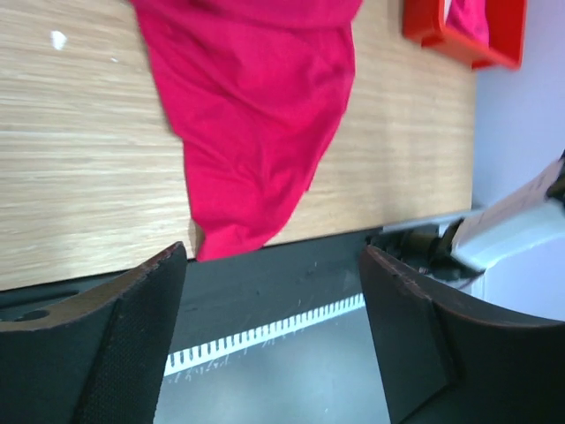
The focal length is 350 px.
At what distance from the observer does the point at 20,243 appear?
310 millimetres

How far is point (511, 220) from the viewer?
370mm

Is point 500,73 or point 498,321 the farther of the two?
point 500,73

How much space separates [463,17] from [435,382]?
674 millimetres

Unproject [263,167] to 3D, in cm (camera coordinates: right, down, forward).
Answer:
(-2.5, -5.9, 43.8)

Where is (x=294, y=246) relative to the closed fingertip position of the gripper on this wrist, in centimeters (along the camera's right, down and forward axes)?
(1.9, 2.6, 33.5)

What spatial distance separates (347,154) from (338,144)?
0.02 m

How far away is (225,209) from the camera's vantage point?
1.364 ft

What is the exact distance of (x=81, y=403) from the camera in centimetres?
7.1

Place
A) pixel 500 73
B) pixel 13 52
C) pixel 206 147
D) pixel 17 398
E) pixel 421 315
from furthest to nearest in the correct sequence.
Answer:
pixel 500 73
pixel 206 147
pixel 13 52
pixel 421 315
pixel 17 398

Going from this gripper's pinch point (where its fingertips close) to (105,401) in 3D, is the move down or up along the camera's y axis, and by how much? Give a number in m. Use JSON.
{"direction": "down", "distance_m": 0.025}

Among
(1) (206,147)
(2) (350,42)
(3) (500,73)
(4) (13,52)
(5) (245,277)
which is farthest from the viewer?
(3) (500,73)

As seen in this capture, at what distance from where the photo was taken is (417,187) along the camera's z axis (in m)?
0.64

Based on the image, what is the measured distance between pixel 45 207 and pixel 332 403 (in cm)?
48.8

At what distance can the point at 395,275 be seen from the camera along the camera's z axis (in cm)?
11.2

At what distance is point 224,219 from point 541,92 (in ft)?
2.26

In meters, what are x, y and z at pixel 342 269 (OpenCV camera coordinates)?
(0.091, 0.087, 0.539)

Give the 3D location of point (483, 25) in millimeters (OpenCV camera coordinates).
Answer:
(378, -357, 648)

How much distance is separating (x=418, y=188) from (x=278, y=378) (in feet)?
1.34

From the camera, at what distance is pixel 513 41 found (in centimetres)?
67.4

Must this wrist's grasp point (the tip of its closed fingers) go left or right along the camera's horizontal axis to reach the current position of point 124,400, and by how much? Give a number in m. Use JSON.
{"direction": "left", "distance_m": 0.038}

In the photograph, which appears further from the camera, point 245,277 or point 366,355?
point 366,355

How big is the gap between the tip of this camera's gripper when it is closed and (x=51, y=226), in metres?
0.28

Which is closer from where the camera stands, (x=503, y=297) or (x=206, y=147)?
(x=206, y=147)

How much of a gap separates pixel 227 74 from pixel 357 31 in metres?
0.24

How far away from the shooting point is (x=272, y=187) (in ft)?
1.46

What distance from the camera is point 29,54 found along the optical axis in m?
0.30
